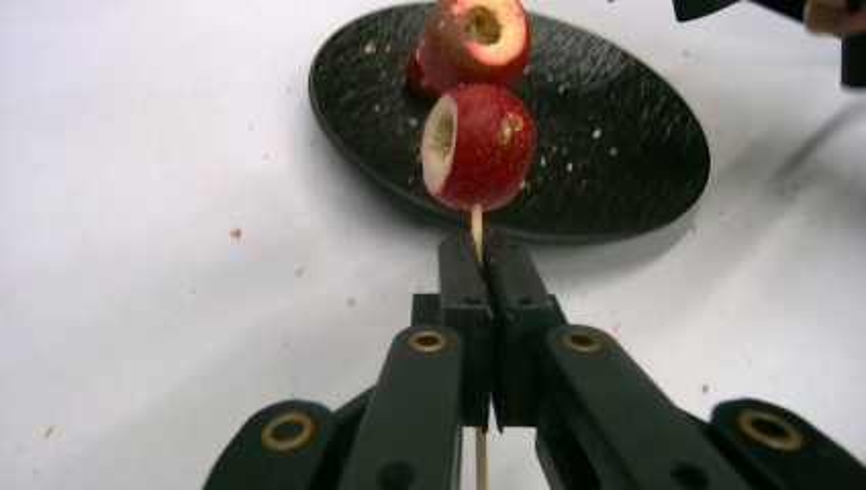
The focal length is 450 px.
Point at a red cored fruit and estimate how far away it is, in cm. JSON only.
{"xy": [478, 127], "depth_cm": 8.9}
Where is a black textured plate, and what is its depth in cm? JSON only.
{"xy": [617, 176], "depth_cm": 21.7}
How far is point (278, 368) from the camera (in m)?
0.146
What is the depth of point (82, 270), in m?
0.159
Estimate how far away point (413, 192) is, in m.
0.174
